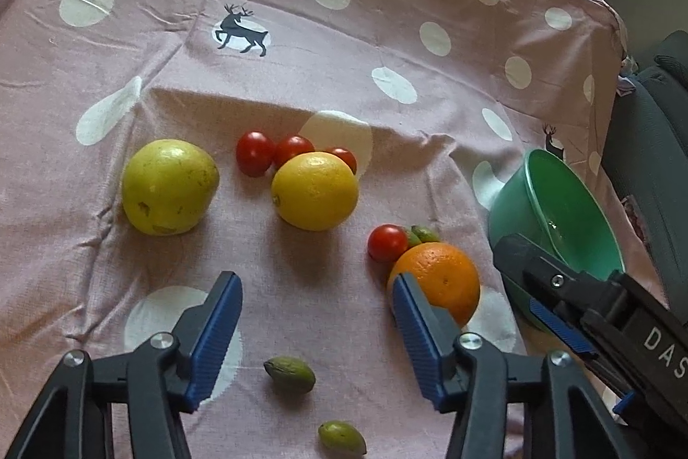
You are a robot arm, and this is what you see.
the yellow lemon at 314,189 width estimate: 51 millimetres.
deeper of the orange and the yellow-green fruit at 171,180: The orange.
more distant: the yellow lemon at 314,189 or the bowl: The bowl.
